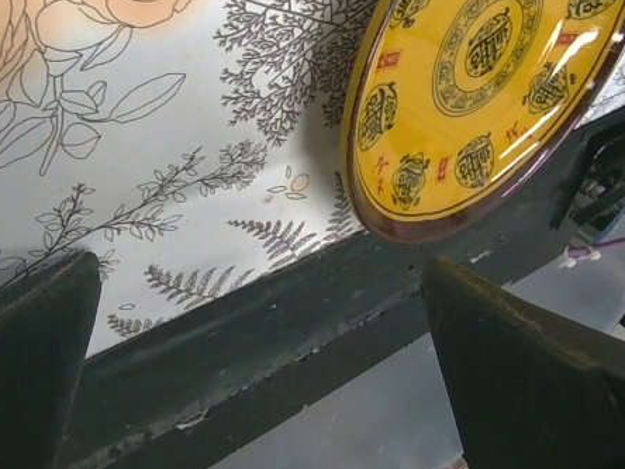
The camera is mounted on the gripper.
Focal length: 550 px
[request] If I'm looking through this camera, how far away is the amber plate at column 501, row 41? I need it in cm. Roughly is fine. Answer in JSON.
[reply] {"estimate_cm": 20}
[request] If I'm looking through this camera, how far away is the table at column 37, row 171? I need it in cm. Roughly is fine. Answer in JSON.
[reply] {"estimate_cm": 12}
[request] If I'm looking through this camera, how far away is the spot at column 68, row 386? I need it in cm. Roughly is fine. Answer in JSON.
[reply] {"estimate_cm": 13}
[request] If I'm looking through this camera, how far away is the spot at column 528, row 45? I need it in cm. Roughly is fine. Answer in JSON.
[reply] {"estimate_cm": 21}
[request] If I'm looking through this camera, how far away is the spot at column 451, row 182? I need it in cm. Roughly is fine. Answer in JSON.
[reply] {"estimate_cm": 23}
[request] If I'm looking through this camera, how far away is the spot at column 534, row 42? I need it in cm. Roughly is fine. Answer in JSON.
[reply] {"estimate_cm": 21}
